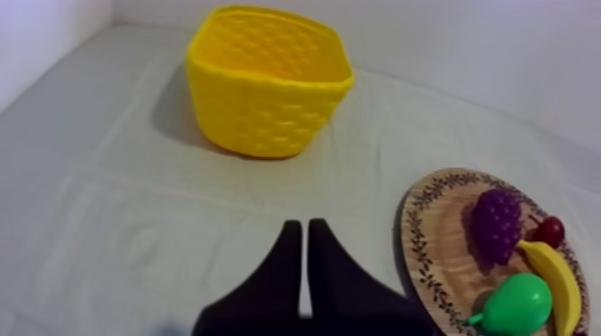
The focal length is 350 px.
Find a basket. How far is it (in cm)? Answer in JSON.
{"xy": [267, 79], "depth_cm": 33.4}
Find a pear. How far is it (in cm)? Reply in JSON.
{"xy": [518, 305], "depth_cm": 27.4}
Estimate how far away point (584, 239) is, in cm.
44.8
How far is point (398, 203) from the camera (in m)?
0.426
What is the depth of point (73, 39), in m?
0.524
